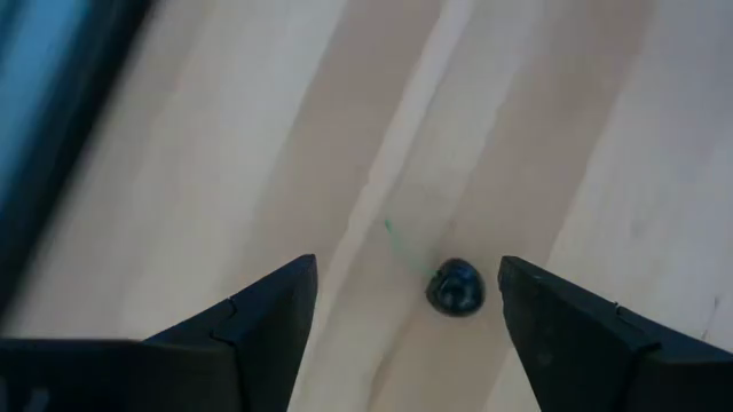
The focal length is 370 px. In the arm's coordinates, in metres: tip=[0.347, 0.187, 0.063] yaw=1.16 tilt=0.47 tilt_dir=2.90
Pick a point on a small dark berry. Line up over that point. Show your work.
Small dark berry: at (457, 287)
Going straight down, the gripper lands at: (404, 265)
Gap right in the picture ≈ 0.024 m
Gap up in the picture ≈ -0.009 m
Picture right, in the arm's axes = (cos(yaw), sin(yaw)) = (cos(1.16), sin(1.16)) = (0.399, 0.917)
Picture up, in the arm's axes = (-sin(yaw), cos(yaw)) = (-0.917, 0.399)
Move = gap right × picture right + gap up × picture up = 0.024 × (0.399, 0.917) + (-0.009) × (-0.917, 0.399) = (0.018, 0.018) m
New position = tip + move = (0.347, 0.187) + (0.018, 0.018) = (0.365, 0.205) m
Length of the move = √(0.018² + 0.018²) = 0.025 m
Already lined up (within 0.02 m)? 0.025 ≥ 0.02, so no
